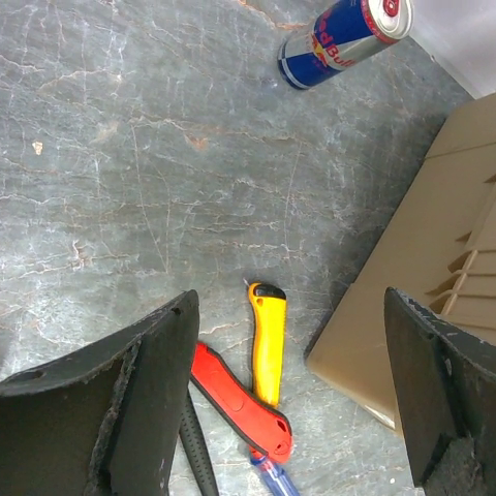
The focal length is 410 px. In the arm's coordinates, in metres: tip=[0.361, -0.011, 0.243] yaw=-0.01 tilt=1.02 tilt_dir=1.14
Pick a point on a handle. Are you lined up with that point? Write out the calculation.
Handle: at (259, 424)
Where the gripper would land if lowered straight down: (142, 279)
Offset right in the picture ≈ 0.097 m
Offset up in the picture ≈ -0.134 m
Picture right, in the arm's axes = (cos(yaw), sin(yaw)) = (cos(-0.01), sin(-0.01)) = (1.000, -0.010)
Picture up, in the arm's axes = (-sin(yaw), cos(yaw)) = (0.010, 1.000)
Move = offset right × picture right + offset up × picture up = 0.097 × (1.000, -0.010) + (-0.134) × (0.010, 1.000) = (0.096, -0.135) m
Target = tip + move = (0.361, -0.011) + (0.096, -0.135) = (0.457, -0.146) m
Length of the move = √(0.096² + (-0.135)²) = 0.166 m
Lined up (within 0.02 m)? 0.166 ≥ 0.02, so no
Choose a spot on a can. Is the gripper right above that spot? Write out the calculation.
Can: at (353, 30)
Where the gripper would land if lowered straight down: (142, 279)
Offset right in the picture ≈ 0.133 m
Offset up in the picture ≈ 0.199 m
Picture right, in the arm's axes = (cos(yaw), sin(yaw)) = (cos(-0.01), sin(-0.01)) = (1.000, -0.010)
Picture up, in the arm's axes = (-sin(yaw), cos(yaw)) = (0.010, 1.000)
Move = offset right × picture right + offset up × picture up = 0.133 × (1.000, -0.010) + 0.199 × (0.010, 1.000) = (0.135, 0.198) m
Target = tip + move = (0.361, -0.011) + (0.135, 0.198) = (0.496, 0.187) m
Length of the move = √(0.135² + 0.198²) = 0.240 m
Lined up (within 0.02 m)? 0.240 ≥ 0.02, so no
